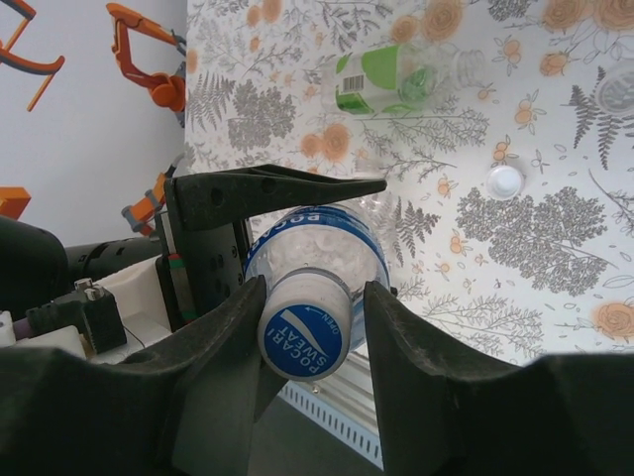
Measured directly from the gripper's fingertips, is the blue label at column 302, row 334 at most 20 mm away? No
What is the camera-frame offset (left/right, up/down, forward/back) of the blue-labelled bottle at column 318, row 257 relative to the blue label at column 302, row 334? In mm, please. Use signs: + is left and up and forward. (-5, 22, 32)
